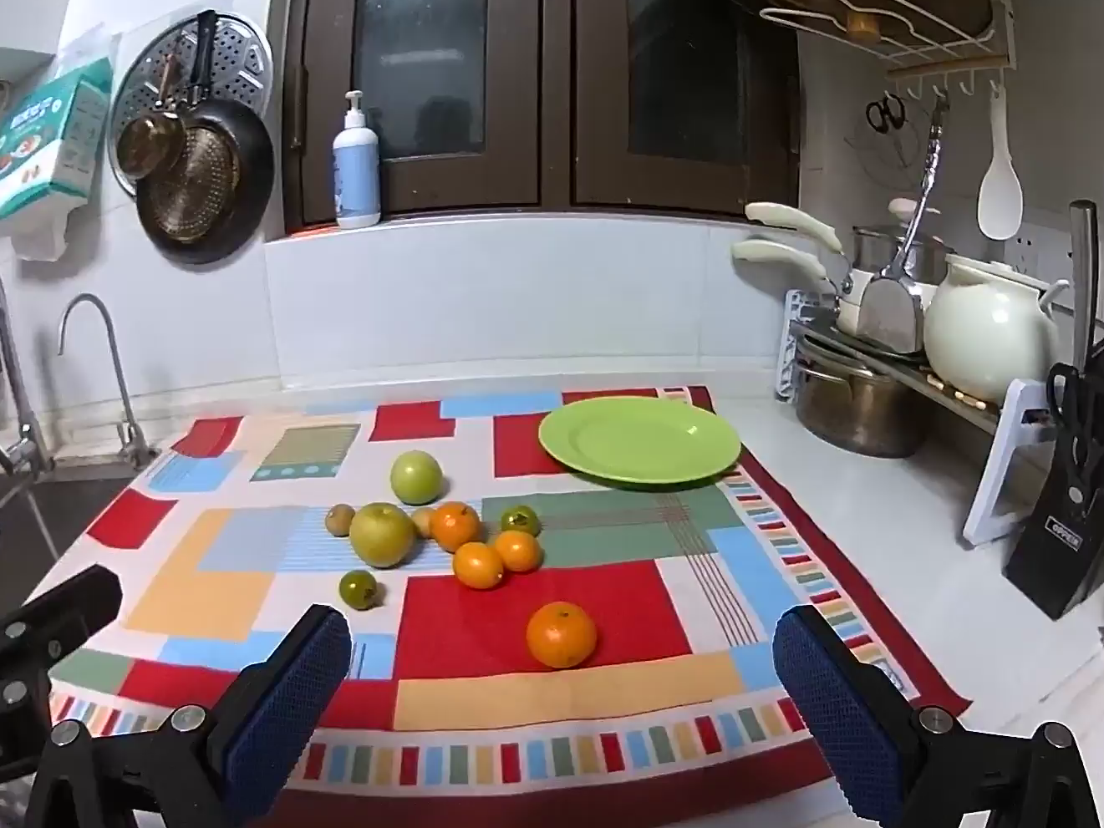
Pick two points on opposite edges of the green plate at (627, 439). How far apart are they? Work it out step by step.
Physical size ≈ 21.8 cm
Edge pixels: (539, 431), (739, 449)
Apparent size = √((739 - 539)² + (449 - 431)²) = 201 px
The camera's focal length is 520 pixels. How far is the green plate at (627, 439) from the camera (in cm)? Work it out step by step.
Depth = focal length · physical size / apparent size = 520 · 21.8 / 201 = 56.4 cm
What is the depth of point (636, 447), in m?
0.559
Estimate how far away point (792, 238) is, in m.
0.644
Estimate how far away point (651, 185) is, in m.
0.649
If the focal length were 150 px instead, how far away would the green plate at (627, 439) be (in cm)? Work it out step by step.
Depth = focal length · physical size / apparent size = 150 · 21.8 / 201 = 16.3 cm
